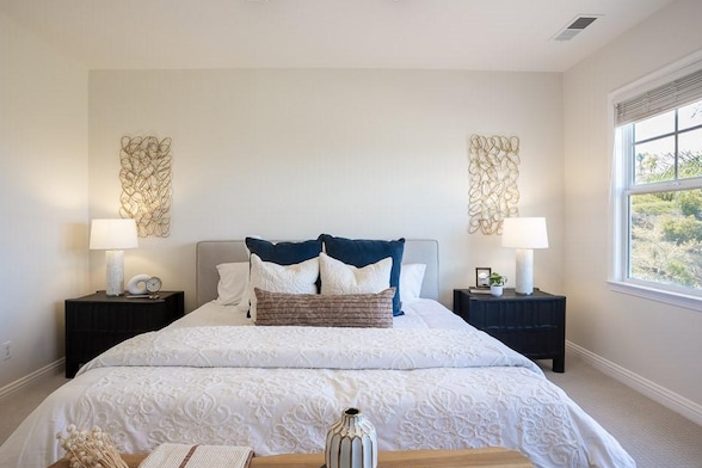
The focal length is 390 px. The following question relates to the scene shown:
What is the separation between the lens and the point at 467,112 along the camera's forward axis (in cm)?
362

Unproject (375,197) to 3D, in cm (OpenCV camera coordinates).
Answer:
(23, -34, 361)

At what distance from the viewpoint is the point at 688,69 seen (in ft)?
8.11

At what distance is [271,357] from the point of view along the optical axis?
67.0 inches

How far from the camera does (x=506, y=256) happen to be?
3669mm

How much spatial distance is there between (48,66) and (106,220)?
1.34 m

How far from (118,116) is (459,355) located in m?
3.61

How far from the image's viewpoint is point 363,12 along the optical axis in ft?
8.76

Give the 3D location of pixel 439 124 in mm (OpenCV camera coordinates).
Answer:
(836, -1026, 3615)

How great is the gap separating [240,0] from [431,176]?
2.09m

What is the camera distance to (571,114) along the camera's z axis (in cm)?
358

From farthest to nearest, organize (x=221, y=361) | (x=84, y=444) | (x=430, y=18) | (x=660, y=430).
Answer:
(x=430, y=18) → (x=660, y=430) → (x=221, y=361) → (x=84, y=444)

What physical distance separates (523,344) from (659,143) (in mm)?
1816

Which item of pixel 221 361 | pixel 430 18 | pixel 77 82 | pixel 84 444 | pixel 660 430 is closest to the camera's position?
pixel 84 444

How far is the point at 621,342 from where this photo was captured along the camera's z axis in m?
3.02

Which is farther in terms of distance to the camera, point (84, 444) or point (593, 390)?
point (593, 390)

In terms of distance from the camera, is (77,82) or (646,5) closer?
(646,5)

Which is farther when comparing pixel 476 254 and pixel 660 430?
pixel 476 254

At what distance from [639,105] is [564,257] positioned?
1.45m

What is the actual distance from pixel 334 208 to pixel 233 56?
159 cm

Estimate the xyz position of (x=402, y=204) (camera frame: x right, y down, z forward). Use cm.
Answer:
(49, -27, 361)

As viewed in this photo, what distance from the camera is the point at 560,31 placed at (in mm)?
2909

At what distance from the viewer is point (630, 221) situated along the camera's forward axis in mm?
3070
